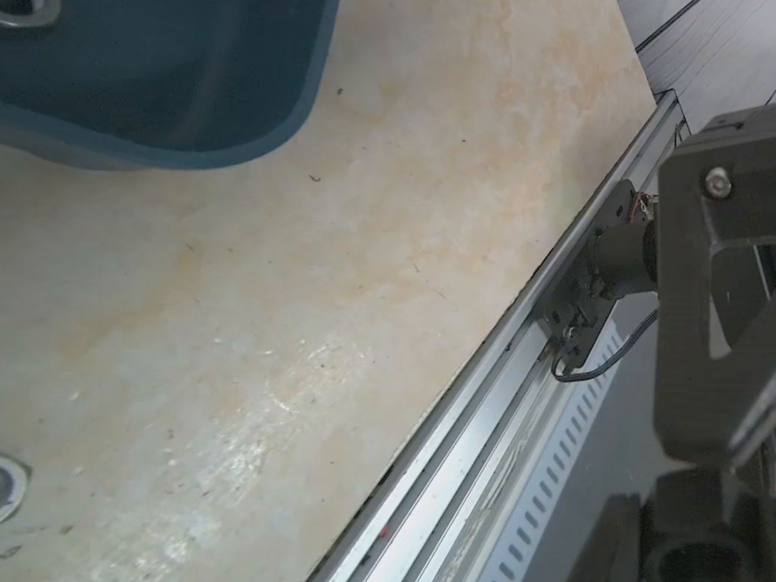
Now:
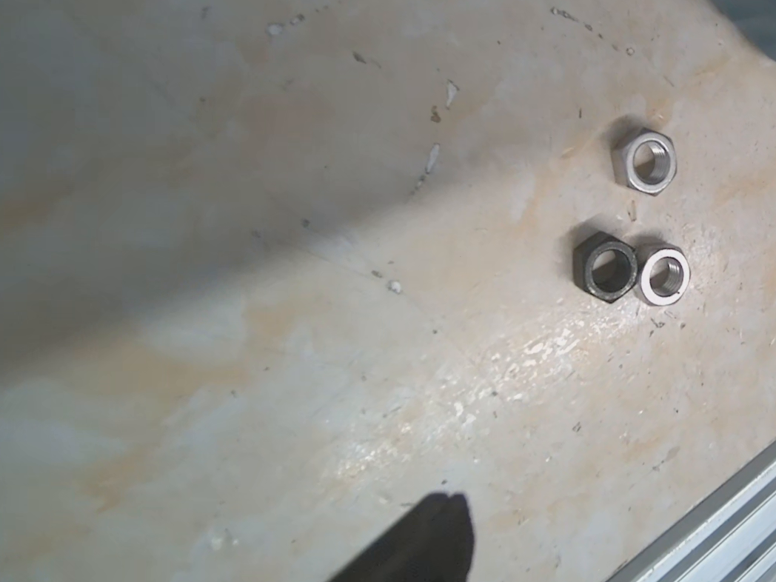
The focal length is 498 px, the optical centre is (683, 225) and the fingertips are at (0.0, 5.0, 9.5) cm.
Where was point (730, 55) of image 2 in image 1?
[10, 180]
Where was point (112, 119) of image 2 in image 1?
out of view
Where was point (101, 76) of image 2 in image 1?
out of view
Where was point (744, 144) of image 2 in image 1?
[94, 273]
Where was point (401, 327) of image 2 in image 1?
out of view
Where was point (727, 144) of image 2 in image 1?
[57, 284]
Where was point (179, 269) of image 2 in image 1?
out of view
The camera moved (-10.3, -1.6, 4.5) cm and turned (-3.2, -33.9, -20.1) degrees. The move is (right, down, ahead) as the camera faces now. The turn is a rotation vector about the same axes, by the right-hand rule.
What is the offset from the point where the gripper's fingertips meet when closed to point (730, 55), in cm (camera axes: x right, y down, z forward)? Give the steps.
In image 1: (10, 180)
Lens distortion: small
Corrected for the turn = (10, 180) rotated by (3.2, 33.9, 20.1) degrees = (534, 65)
Shift in x = 534 - 730 = -196 px
Pixels from centre = 534 - 683 = -149 px
Depth = (focal length · move right - pixels from centre · move ahead) / shift = (498 · (-10.3) - (-149) · 4.5) / (-196) = (-5129.4 - (-670.5)) / (-196) = -4458.9 / (-196) = 22.7 cm
Right of the camera ≈ 2.1 cm
Down from the camera ≈ -7.3 cm
Offset = (right, down, depth) - fingertips = (2.1, -7.3, 22.7) - (0.0, 5.0, 9.5) = (2.1, -12.3, 13.2) cm
Would closing now pinch that exact spot? no
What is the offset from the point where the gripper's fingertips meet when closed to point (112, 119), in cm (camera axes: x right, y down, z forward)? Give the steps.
In image 1: out of view, so can't triangulate
Depth by eye ≈ 13.1 cm
Right of the camera = (x - centre x) · depth / focal length = (112 - 683) · 13.1 / 498 = -15.0 cm
Down from the camera = (y - centre y) · depth / focal length = (119 - 225) · 13.1 / 498 = -2.8 cm
Offset = (right, down, depth) - fingertips = (-15.0, -2.8, 13.1) - (0.0, 5.0, 9.5) = (-15.0, -7.8, 3.6) cm
Would closing now pinch that exact spot? no
